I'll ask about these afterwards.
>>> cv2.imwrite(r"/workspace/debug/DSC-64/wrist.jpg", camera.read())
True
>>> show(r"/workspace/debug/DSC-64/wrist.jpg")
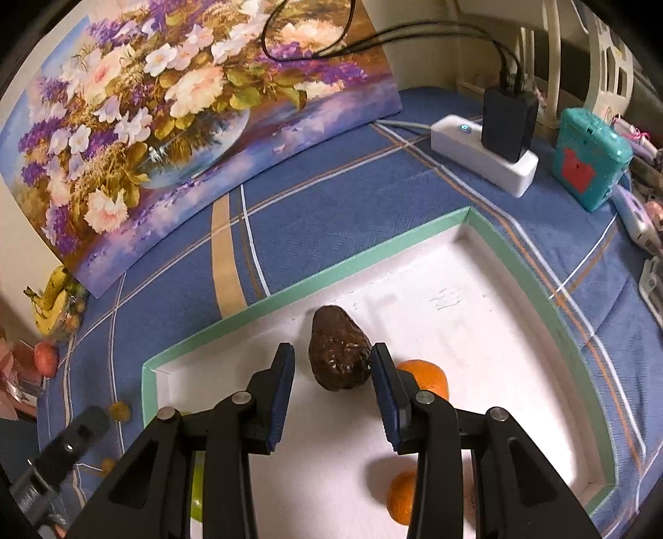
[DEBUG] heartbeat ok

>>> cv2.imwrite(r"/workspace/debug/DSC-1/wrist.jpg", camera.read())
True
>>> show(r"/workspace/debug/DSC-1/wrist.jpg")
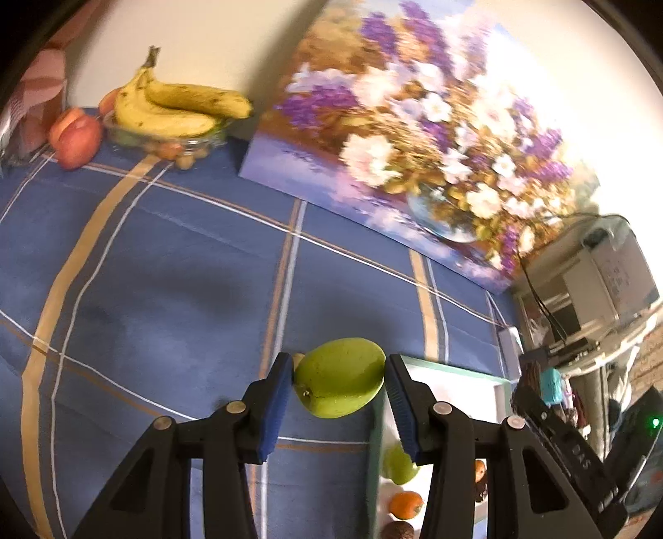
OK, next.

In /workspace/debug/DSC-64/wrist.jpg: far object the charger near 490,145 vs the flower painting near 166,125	flower painting
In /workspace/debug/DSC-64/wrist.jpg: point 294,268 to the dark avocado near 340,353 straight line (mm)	92
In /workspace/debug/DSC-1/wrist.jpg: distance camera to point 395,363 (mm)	100
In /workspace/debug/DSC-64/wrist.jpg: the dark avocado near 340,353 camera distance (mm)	130
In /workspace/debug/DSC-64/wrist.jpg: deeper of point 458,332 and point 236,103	point 236,103
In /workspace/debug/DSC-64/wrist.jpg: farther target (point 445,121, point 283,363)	point 445,121
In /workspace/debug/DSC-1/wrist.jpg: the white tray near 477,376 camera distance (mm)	324
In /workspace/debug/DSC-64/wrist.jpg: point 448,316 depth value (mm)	152
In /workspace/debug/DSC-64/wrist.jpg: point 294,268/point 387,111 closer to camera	point 294,268
